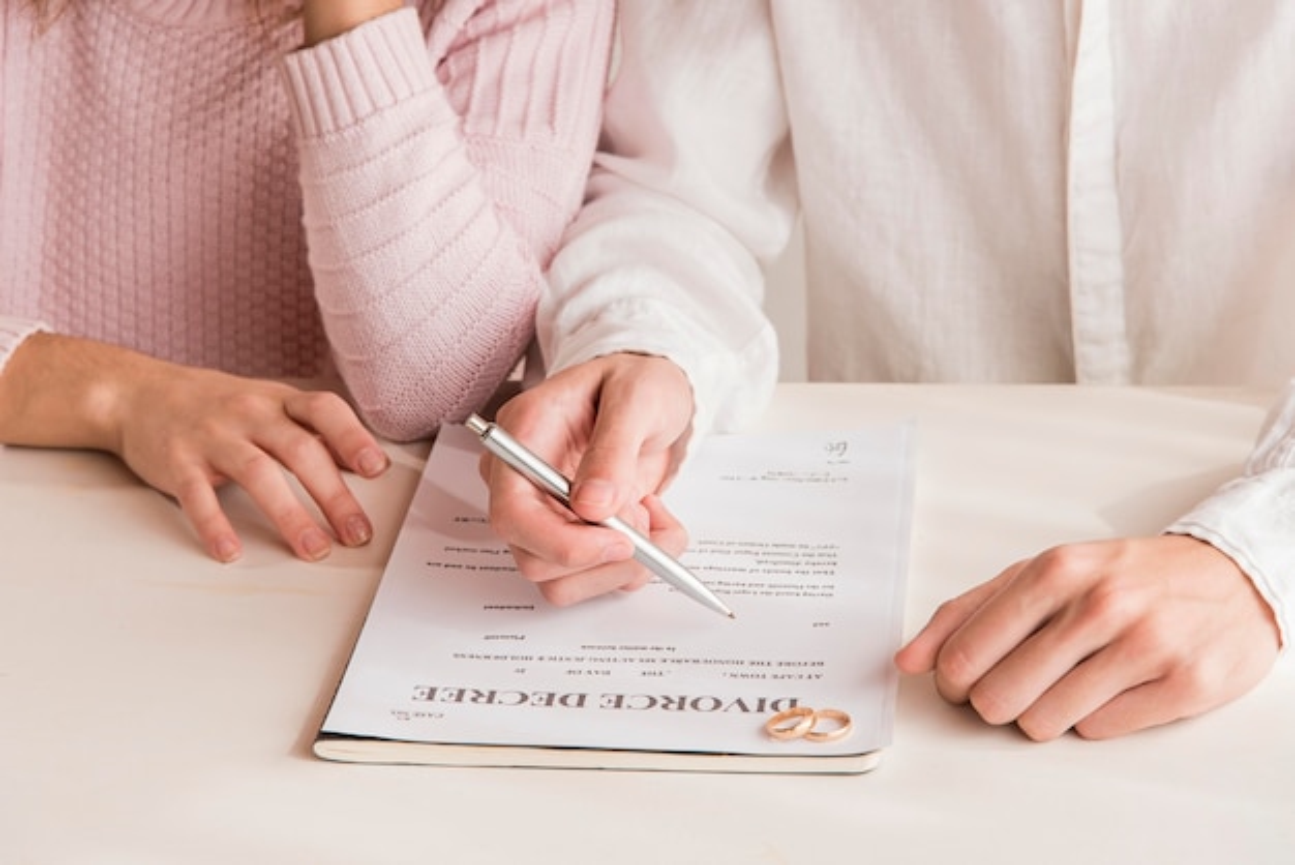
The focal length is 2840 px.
Depth reading at the document seen at x=654, y=636?
Options: 26 inches | 69 inches | 42 inches
42 inches
Depth reading at the point at x=56, y=644?
Options: 167 inches | 68 inches | 106 inches | 43 inches
43 inches
Depth reading at the silver pen seen at x=617, y=524?
Options: 42 inches | 12 inches | 22 inches
42 inches
Depth reading at the point at x=1041, y=98?
Options: 35 inches | 85 inches | 23 inches | 55 inches
55 inches
Depth reading at the point at x=733, y=123?
Options: 56 inches | 113 inches | 14 inches | 28 inches
56 inches
Depth reading at the point at x=867, y=547?
Options: 45 inches | 24 inches | 83 inches | 13 inches
45 inches
